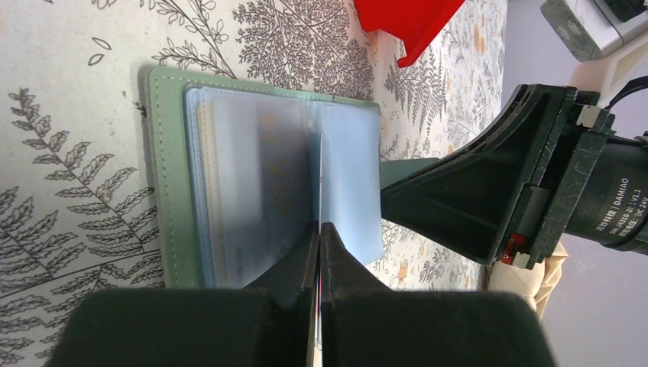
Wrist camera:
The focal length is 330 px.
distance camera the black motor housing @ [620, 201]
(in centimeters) Its depth is about 16.0 centimeters.
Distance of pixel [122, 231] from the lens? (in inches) Close to 4.1 inches.
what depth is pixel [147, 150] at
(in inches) Roughly 4.4 inches.
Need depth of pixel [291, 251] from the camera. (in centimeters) The camera is 10.5 centimeters from pixel [291, 251].
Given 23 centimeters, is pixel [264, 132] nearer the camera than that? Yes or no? yes
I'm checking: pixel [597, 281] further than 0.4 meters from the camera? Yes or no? yes
